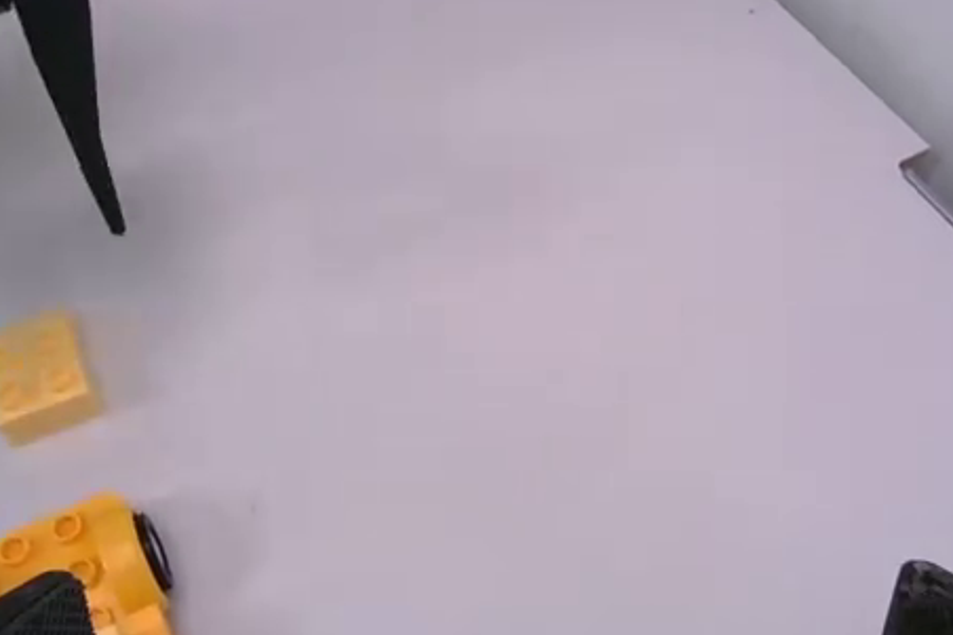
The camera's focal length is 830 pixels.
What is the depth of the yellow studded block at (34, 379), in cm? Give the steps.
True size ≈ 4.1 cm
Edges: (16, 324), (52, 432)
Apparent size = √((52 - 16)² + (432 - 324)²) = 114 px
Depth = focal length × true size / apparent size = 830 × 4.1 / 114 = 29.9 cm
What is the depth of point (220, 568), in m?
0.282
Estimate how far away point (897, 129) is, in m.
0.439
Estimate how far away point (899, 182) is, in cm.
41.8
